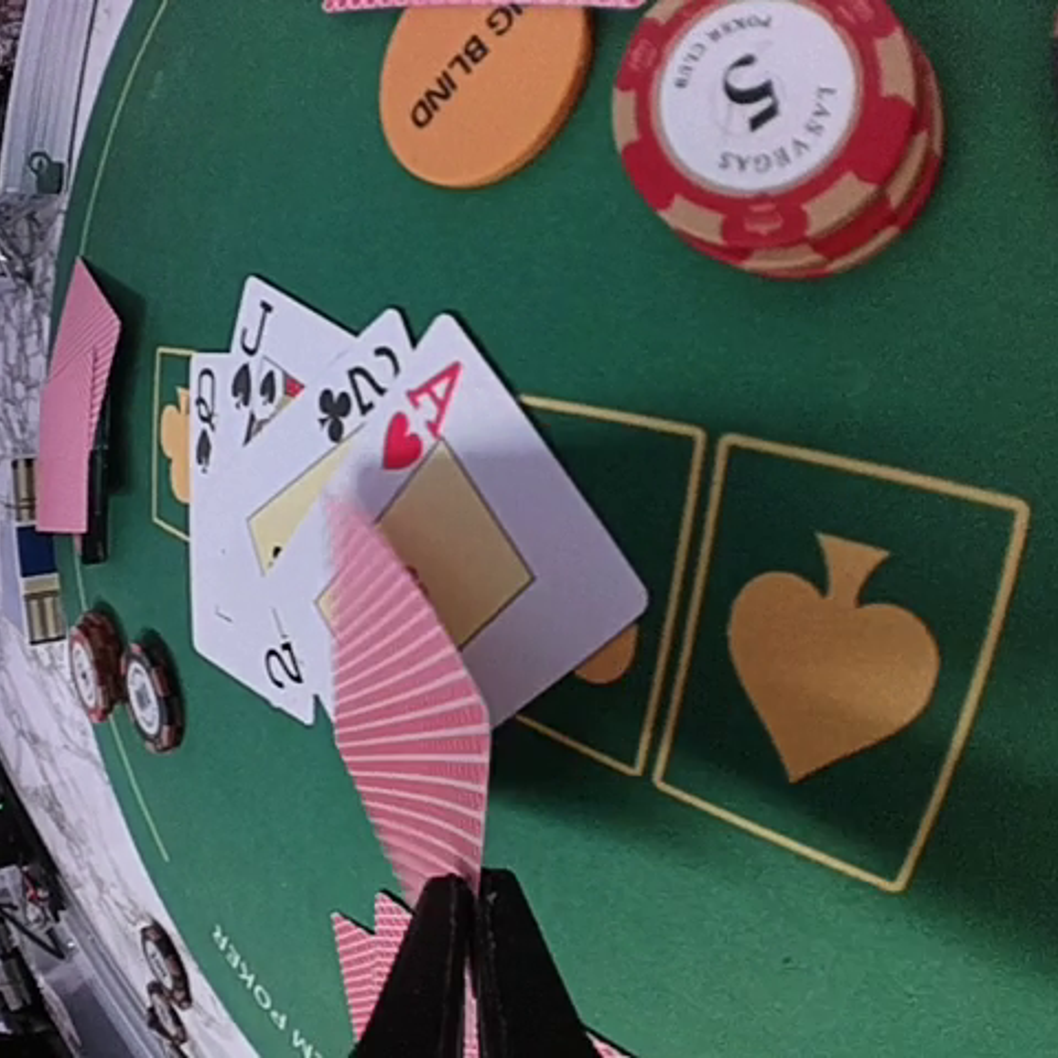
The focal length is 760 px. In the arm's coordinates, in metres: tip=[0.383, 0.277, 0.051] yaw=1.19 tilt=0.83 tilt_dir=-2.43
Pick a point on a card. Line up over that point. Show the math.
Card: at (477, 508)
Where the gripper would land: (616, 816)
Gap right in the picture ~ -0.030 m
Gap up in the picture ~ 0.051 m
Picture right, in the arm's axes = (cos(yaw), sin(yaw)) = (cos(1.19), sin(1.19)) = (0.372, 0.928)
Picture up, in the arm's axes = (-sin(yaw), cos(yaw)) = (-0.928, 0.372)
Move = gap right * picture right + gap up * picture up = -0.030 * (0.372, 0.928) + 0.051 * (-0.928, 0.372) = (-0.058, -0.009) m
New position = tip + move = (0.383, 0.277) + (-0.058, -0.009) = (0.325, 0.268) m
Distance to move = sqrt((-0.058)**2 + (-0.009)**2) = 0.059 m
Lined up before the move (within 0.02 m)? 0.059 >= 0.02, so no
